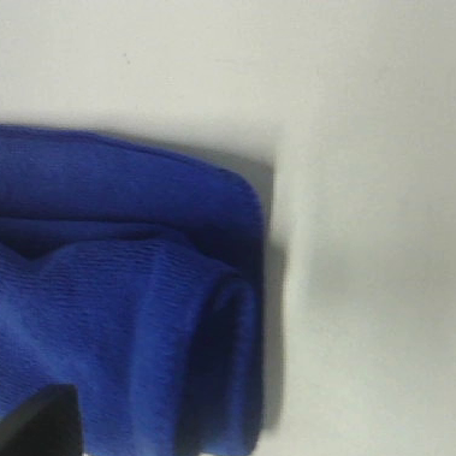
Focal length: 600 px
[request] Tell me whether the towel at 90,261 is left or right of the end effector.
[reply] Left, that's it.
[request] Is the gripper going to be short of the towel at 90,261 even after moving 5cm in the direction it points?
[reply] Yes
